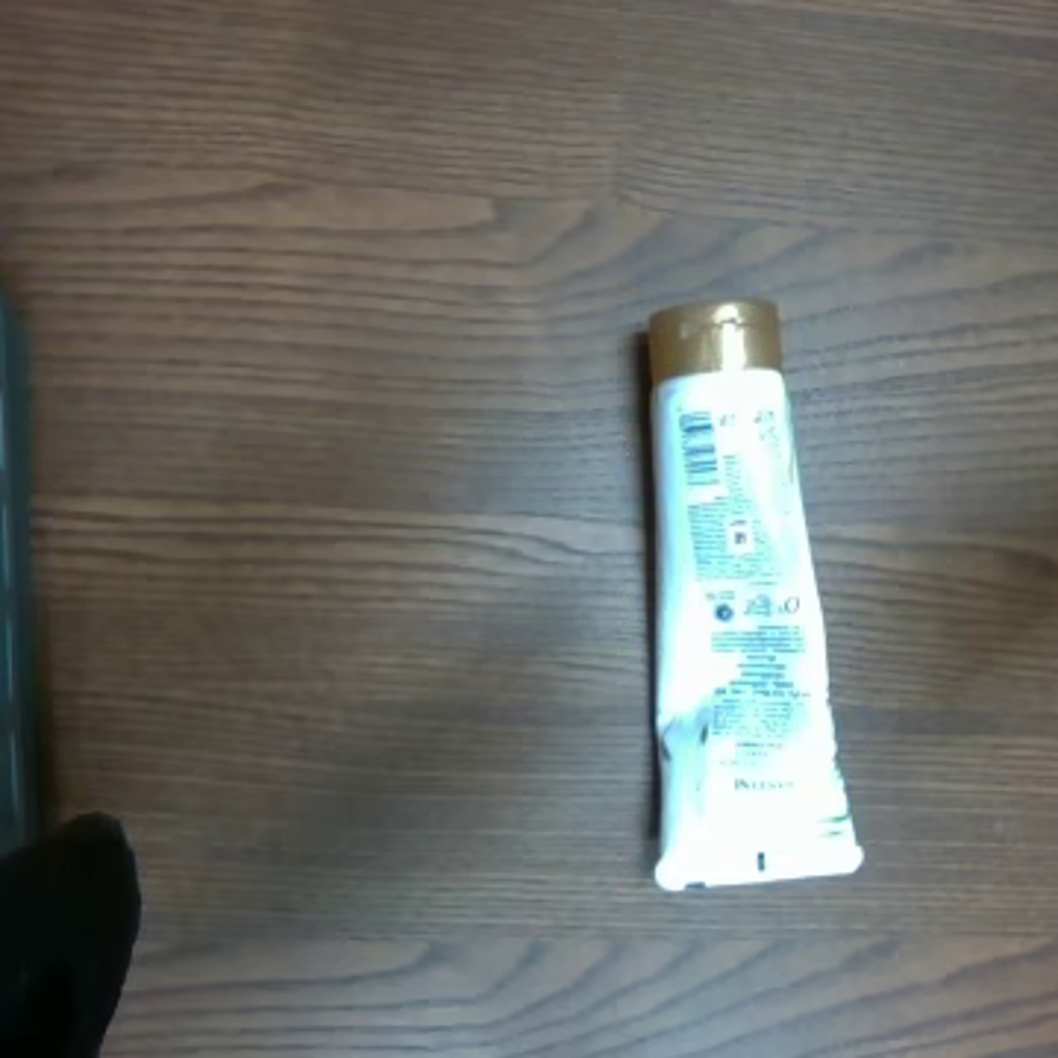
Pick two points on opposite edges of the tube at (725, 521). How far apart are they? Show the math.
Physical span ≈ 20.7 cm
Edges: (705, 303), (760, 879)
Apparent span = √((760 − 705)² + (879 − 303)²) = 579 px
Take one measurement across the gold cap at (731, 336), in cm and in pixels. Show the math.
Physical span ≈ 4.5 cm
Edges: (650, 346), (776, 331)
Apparent span = √((776 − 650)² + (346 − 331)²) = 127 px
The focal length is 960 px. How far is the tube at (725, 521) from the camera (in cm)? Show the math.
Depth = focal length × physical span ÷ apparent span = 960 × 20.7 ÷ 579 = 34.3 cm
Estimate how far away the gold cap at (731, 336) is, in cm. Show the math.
Depth = focal length × physical span ÷ apparent span = 960 × 4.5 ÷ 127 = 34.0 cm
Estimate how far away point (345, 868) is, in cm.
35.3
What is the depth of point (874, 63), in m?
0.388
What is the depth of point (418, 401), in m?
0.361
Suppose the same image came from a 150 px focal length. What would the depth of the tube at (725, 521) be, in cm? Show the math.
Depth = focal length × physical span ÷ apparent span = 150 × 20.7 ÷ 579 = 5.4 cm
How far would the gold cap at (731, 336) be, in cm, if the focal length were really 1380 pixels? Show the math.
Depth = focal length × physical span ÷ apparent span = 1380 × 4.5 ÷ 127 = 48.9 cm
